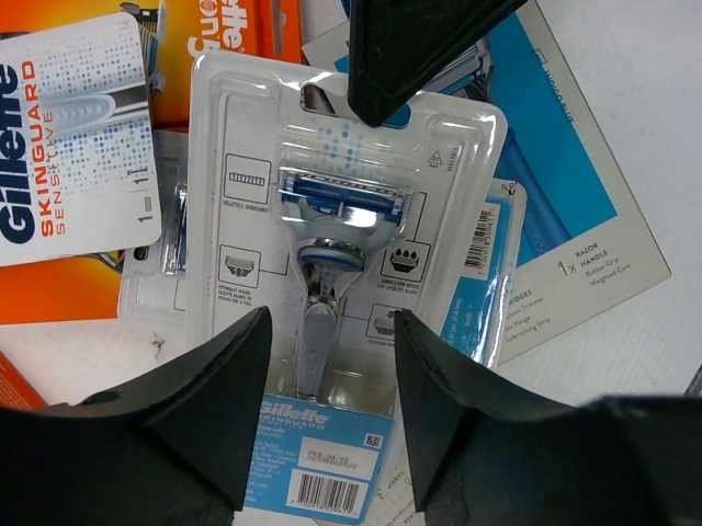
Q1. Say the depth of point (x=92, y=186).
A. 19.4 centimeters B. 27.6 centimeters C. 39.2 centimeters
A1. A

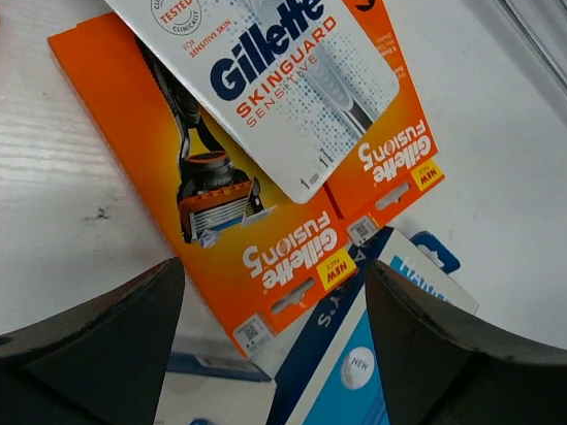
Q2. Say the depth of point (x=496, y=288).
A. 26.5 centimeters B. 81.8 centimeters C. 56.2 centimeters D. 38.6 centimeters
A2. D

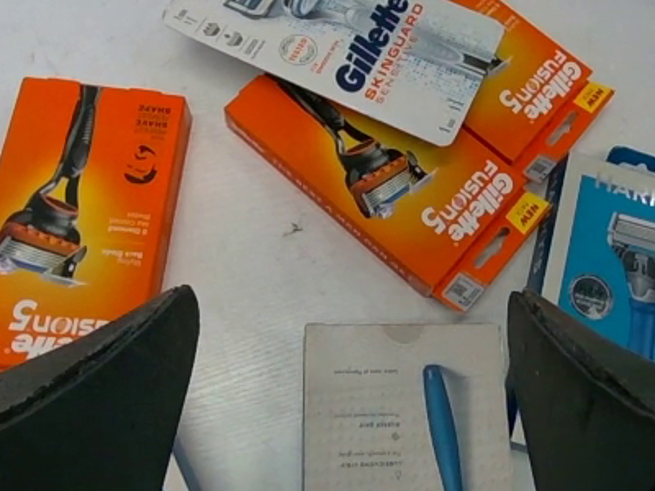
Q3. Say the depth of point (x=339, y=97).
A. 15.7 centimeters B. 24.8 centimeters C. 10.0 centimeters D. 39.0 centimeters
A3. D

